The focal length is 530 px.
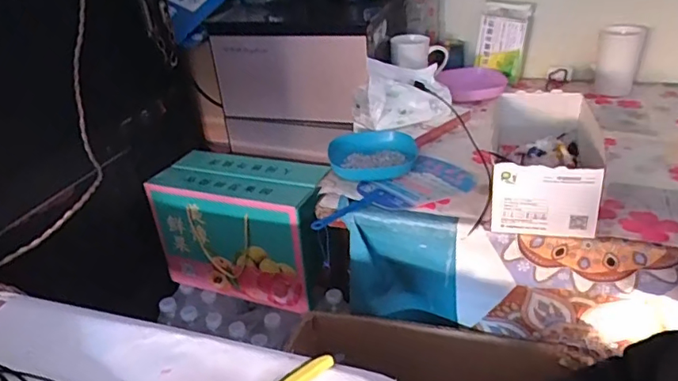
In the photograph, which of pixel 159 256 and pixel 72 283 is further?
pixel 159 256

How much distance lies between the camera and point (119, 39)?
0.890 metres

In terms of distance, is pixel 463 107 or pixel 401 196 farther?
pixel 463 107

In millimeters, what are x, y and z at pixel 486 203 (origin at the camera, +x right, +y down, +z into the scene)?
(198, 18, 715)

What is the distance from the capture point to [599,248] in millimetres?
639

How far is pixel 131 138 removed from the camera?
945mm

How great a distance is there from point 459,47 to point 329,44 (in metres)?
0.362

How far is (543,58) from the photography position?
1.219 m

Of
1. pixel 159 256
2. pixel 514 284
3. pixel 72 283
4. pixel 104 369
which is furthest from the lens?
pixel 159 256

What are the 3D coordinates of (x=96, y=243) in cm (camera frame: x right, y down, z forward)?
(-42.8, 9.3, 93.9)

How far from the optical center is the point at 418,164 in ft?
2.670

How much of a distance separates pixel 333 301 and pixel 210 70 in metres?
0.525

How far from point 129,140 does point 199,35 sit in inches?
9.99

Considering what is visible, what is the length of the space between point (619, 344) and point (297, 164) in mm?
604

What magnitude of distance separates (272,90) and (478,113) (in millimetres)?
381

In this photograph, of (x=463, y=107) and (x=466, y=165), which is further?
(x=463, y=107)

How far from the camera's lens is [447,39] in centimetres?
113.0

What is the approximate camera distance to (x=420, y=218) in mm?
714

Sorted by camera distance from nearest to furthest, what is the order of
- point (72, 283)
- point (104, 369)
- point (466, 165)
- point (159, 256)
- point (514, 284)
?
point (104, 369)
point (514, 284)
point (466, 165)
point (72, 283)
point (159, 256)

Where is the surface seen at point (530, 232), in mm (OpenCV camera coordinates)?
(234, 52, 653)

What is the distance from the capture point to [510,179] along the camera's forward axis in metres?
0.621

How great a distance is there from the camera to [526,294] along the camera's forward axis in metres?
0.706

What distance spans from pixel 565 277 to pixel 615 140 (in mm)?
300
